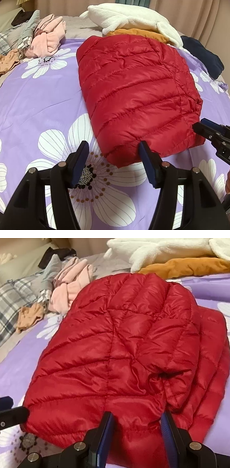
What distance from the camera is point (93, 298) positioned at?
21.3cm

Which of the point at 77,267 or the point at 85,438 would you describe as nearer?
the point at 85,438

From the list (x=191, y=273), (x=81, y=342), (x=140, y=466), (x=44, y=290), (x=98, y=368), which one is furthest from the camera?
(x=44, y=290)

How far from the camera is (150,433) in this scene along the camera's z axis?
11.0cm

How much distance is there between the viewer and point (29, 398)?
0.515 feet

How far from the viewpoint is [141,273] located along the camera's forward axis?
0.45 meters

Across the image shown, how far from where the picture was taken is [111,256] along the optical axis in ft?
1.84

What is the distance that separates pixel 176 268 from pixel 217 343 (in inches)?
13.46

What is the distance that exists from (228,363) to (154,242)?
0.44 meters

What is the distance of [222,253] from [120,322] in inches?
17.17

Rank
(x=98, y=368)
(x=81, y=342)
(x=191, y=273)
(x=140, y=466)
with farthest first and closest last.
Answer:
(x=191, y=273), (x=81, y=342), (x=98, y=368), (x=140, y=466)

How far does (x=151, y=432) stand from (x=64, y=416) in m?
0.07

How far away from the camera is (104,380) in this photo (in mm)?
142

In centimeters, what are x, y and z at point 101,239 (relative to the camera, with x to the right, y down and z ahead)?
(-16.4, -103.9, 119.6)

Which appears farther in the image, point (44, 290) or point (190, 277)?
point (44, 290)

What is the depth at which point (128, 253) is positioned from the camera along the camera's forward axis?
0.48 meters

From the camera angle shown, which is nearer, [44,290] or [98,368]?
[98,368]

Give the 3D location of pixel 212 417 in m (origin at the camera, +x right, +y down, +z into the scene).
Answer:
(0.096, 0.063, 0.129)

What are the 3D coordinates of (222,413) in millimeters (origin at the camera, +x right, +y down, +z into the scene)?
(135, 74, 159)

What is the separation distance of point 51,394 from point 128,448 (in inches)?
3.49

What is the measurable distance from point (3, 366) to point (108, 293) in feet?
1.73

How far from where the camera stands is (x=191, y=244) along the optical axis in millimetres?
367

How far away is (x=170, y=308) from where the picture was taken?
160 mm
